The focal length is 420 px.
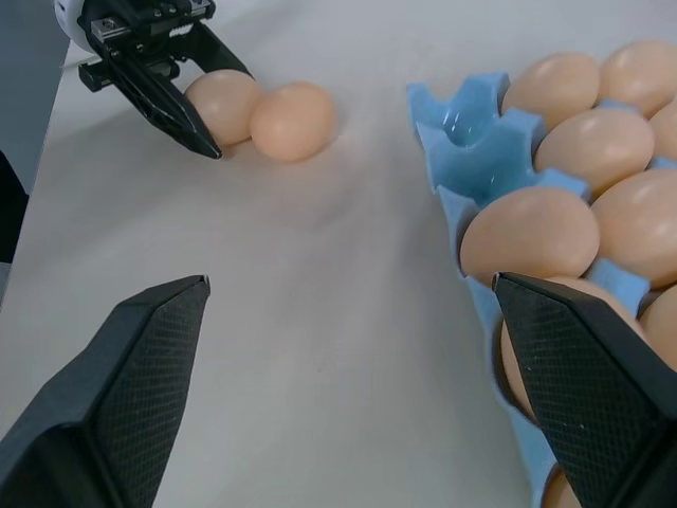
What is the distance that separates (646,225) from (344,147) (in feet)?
0.511

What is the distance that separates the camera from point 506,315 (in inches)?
3.91

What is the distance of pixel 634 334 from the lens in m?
0.068

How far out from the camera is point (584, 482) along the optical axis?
6.9 centimetres

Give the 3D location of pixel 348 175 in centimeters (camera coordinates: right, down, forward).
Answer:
(0.9, -4.5, 23.7)

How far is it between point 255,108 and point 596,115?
0.166m

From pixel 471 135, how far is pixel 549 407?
18.5 centimetres

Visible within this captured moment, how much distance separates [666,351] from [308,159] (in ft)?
0.615

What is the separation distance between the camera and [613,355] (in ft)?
0.207

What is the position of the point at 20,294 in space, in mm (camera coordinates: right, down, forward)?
(-155, 20, 205)

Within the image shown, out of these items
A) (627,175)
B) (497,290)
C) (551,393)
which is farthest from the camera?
(627,175)

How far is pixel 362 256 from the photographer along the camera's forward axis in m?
0.204

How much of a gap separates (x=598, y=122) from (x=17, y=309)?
0.280 m

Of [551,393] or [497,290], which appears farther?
[497,290]

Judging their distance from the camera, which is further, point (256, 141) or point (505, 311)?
point (256, 141)

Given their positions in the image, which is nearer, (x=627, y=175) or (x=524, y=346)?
(x=524, y=346)

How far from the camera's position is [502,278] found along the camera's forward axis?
0.328 ft

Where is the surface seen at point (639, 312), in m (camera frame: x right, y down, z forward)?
(0.110, 0.021, 0.148)

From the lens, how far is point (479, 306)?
0.150 meters

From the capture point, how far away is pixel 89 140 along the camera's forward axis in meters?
0.270

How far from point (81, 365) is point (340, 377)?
0.119m

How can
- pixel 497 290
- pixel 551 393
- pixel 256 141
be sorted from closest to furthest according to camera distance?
1. pixel 551 393
2. pixel 497 290
3. pixel 256 141

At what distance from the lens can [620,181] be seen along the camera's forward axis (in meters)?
0.175
